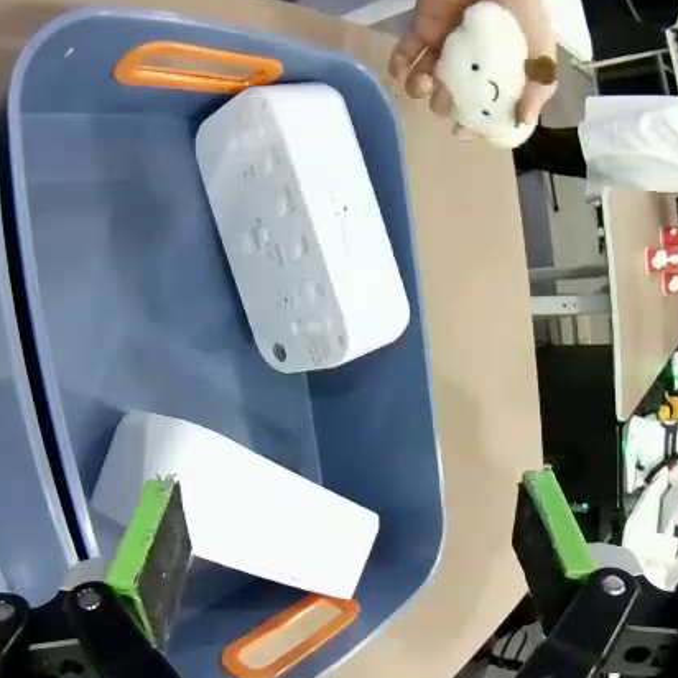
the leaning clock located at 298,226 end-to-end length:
13cm
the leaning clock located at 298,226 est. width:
8cm
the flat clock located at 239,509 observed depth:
23cm
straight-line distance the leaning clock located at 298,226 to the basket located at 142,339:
9cm
